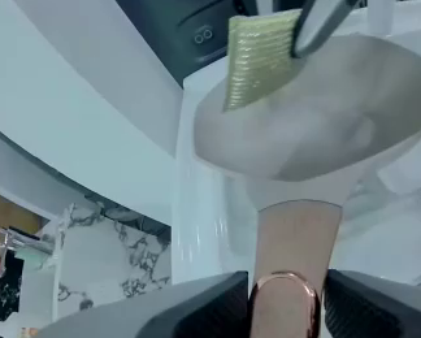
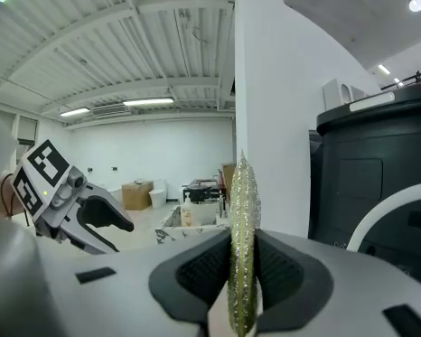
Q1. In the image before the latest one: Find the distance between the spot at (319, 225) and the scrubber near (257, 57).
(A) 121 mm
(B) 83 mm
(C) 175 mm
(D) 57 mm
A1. A

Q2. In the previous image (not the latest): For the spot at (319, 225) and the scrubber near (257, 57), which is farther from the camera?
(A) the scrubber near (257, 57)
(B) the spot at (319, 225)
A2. A

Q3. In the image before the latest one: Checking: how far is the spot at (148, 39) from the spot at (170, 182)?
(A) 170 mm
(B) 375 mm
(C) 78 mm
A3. B

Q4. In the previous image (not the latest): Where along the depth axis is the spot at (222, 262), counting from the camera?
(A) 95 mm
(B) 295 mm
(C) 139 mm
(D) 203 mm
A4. D

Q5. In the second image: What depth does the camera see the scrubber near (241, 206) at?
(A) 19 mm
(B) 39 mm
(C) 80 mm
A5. C

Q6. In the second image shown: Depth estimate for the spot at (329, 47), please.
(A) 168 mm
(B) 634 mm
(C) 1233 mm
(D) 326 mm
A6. C

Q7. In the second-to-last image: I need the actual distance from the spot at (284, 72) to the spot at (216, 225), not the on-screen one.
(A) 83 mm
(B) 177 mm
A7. B

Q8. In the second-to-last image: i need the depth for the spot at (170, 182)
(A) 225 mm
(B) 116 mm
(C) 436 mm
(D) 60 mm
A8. C

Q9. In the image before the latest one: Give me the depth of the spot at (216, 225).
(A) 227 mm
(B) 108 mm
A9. A

